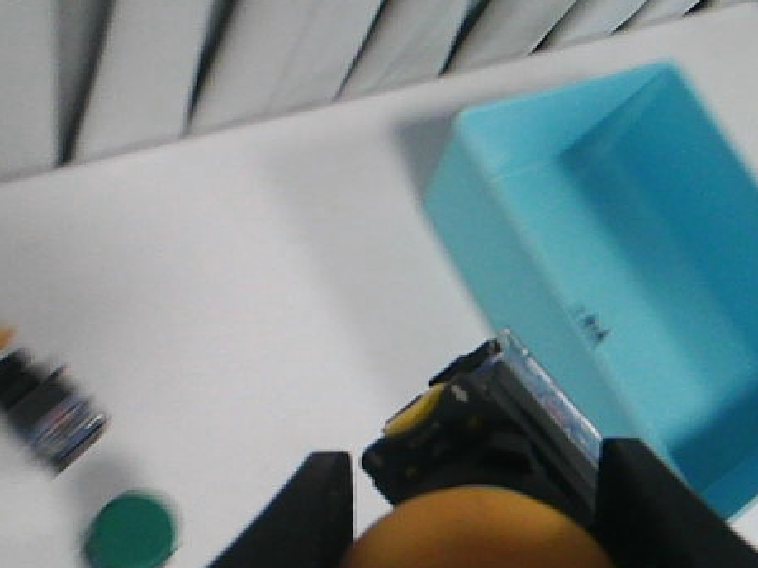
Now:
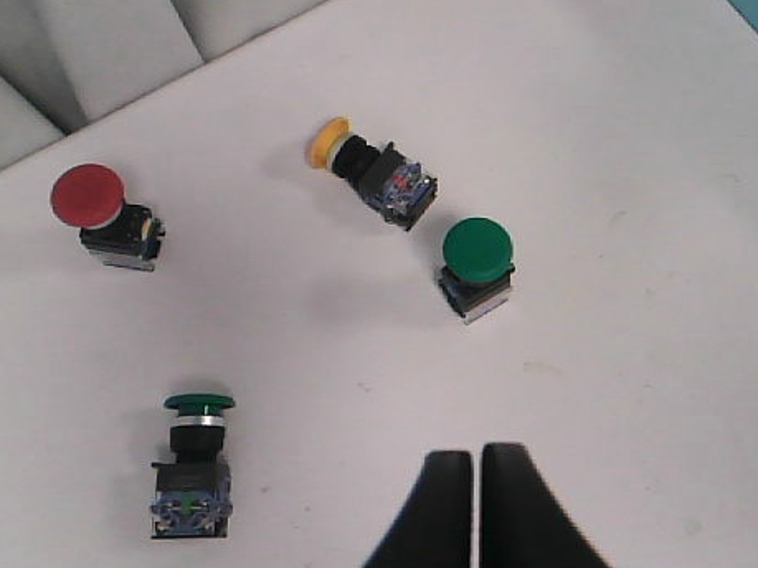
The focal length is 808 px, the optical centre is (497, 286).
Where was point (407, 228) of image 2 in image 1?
[58, 469]
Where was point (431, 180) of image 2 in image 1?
[99, 423]
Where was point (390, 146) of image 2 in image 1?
[55, 375]
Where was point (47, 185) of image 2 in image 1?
out of view
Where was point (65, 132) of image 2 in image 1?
out of view
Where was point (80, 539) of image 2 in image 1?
out of view
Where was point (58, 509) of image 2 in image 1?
out of view
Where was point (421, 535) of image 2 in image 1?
on the gripper
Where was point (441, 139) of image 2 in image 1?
[127, 366]
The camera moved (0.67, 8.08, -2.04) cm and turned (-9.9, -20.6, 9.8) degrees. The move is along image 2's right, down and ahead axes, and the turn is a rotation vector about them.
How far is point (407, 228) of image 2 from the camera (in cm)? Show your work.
Match in image 1: (58, 469)
Lens distortion: small
With the camera's turn undone = (58, 469) rotated by (9.9, 20.6, -9.8) degrees = (411, 353)
Disparity in y = 353 − 228 = 125 px
Pixels from centre = 353 − 286 = 67 px
Depth = (focal length × move down − pixels from centre × move ahead) / disparity = (808 × 8.08 − 67 × (-2.04)) / 125 = (6528.64 − (-136.68)) / 125 = 6665.32 / 125 = 53.3 cm
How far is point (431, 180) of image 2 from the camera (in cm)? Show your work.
Match in image 1: (99, 423)
Lens distortion: small
With the camera's turn undone = (99, 423) rotated by (9.9, 20.6, -9.8) degrees = (434, 310)
Disparity in y = 310 − 180 = 130 px
Pixels from centre = 310 − 286 = 24 px
Depth = (focal length × move down − pixels from centre × move ahead) / disparity = (808 × 8.08 − 24 × (-2.04)) / 130 = (6528.64 − (-48.96)) / 130 = 6577.6 / 130 = 50.6 cm
